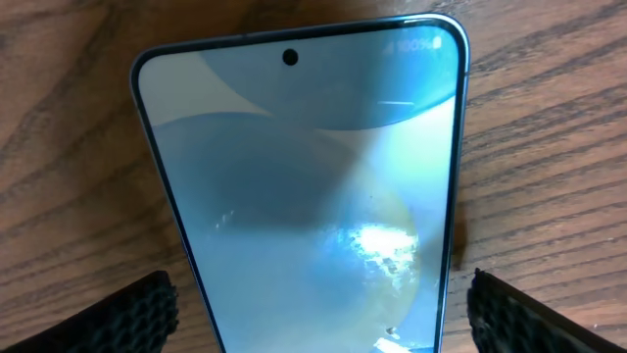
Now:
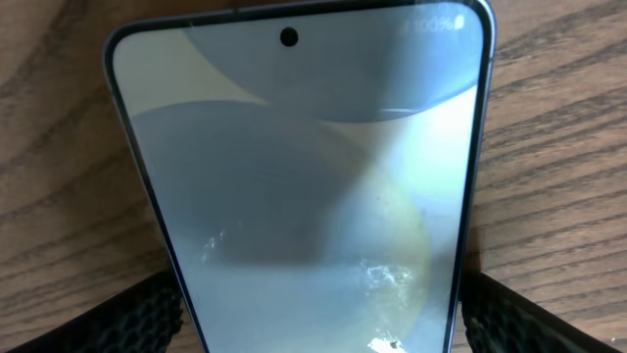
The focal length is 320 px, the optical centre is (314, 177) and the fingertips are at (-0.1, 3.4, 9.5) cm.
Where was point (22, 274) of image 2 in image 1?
[52, 268]
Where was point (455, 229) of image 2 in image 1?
[441, 224]
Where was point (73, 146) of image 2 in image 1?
[100, 153]
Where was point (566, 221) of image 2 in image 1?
[545, 215]
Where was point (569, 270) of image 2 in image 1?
[550, 260]
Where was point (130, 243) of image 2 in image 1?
[151, 240]
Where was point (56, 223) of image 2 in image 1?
[83, 222]
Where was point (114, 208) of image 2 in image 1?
[136, 208]
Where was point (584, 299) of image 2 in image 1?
[565, 288]
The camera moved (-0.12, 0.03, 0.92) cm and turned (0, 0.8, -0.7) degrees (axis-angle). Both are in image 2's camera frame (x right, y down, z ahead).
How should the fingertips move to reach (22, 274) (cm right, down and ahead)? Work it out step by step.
Same point in image 1: (52, 268)
Lens distortion: small
Without the rotation = (52, 268) rotated by (0, -0.8, 0.7) degrees = (43, 266)
Parallax in x = 43 - 22 = 21 px
Pixels from centre = 43 - 314 = -271 px
Depth = (focal length × move right - pixels from centre × move ahead) / parallax = (320 × (-0.12) - (-271) × 0.92) / 21 = (-38.4 - (-249.32)) / 21 = 210.92 / 21 = 10.0 cm
Right of the camera ≈ -9.3 cm
Down from the camera ≈ 3.1 cm
Offset = (right, down, depth) - fingertips = (-9.3, 3.1, 10.0) - (-0.1, 3.4, 9.5) = (-9.2, -0.3, 0.5) cm
Would the fingertips close on that exact spot? no
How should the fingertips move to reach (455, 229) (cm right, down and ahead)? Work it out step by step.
Same point in image 1: (441, 224)
Lens distortion: small
Without the rotation = (441, 224) rotated by (0, -0.8, 0.7) degrees = (435, 225)
Parallax in x = 435 - 455 = -20 px
Pixels from centre = 435 - 314 = 121 px
Depth = (focal length × move right - pixels from centre × move ahead) / parallax = (320 × (-0.12) - 121 × 0.92) / (-20) = (-38.4 - 111.32) / (-20) = -149.72 / (-20) = 7.5 cm
Right of the camera = (x - centre x) × depth / focal length = (455 - 314) × 7.5 / 320 = 3.3 cm
Down from the camera = (y - centre y) × depth / focal length = (229 - 177) × 7.5 / 320 = 1.2 cm
Offset = (right, down, depth) - fingertips = (3.3, 1.2, 7.5) - (-0.1, 3.4, 9.5) = (3.4, -2.2, -2.0) cm
Would the fingertips close on that exact spot? no
